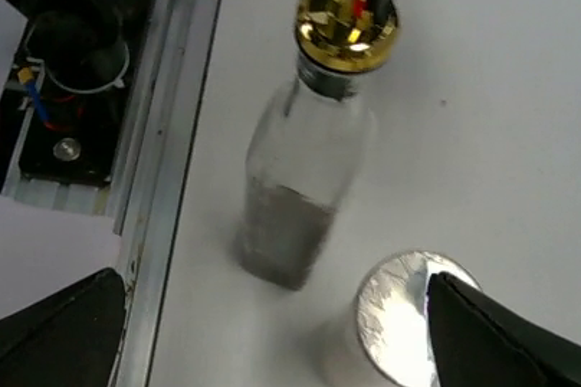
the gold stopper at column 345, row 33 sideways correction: right 21 mm
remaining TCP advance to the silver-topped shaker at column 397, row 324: 49 mm
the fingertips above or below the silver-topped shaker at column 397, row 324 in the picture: above
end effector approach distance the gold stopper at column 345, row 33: 80 mm
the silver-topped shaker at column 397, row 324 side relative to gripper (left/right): right
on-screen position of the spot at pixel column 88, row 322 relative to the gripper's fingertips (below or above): below
